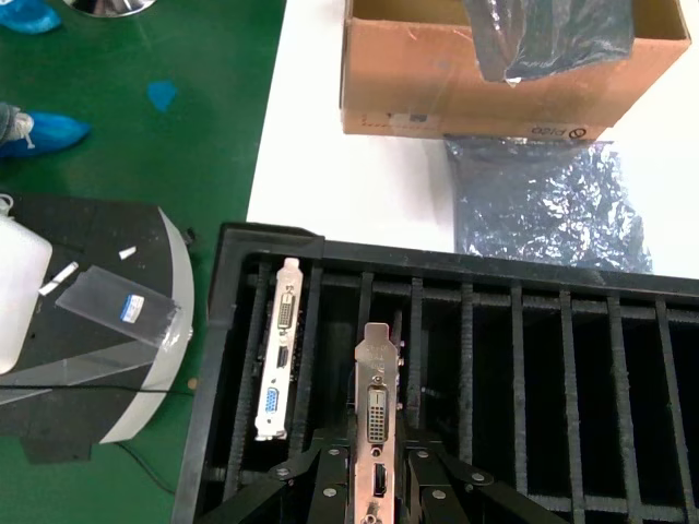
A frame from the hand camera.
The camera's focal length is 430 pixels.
Not the pixel distance, the real one: how far is the surface at 39,92 from the surface at 607,179? Tell me briefly.
=> Estimated: 1.557 metres.
depth from camera for the surface at 90,298
Answer in a sentence.
=> I'd estimate 0.862 metres.
The surface at 626,419 and the surface at 106,152: which is further from the camera? Tell me briefly.
=> the surface at 106,152
Depth reading at the surface at 607,179? Answer in a sentence.
=> It's about 0.489 metres away.
What distance separates the surface at 626,419 from the surface at 413,192? Answer in a sentence.
=> It comes to 0.304 metres.
Is it the surface at 591,54 or the surface at 413,192 that's farther from the camera? Answer in a sentence.
=> It's the surface at 413,192.
Say the depth of the surface at 39,92. Tell me briefly.
=> Approximately 1.301 metres.
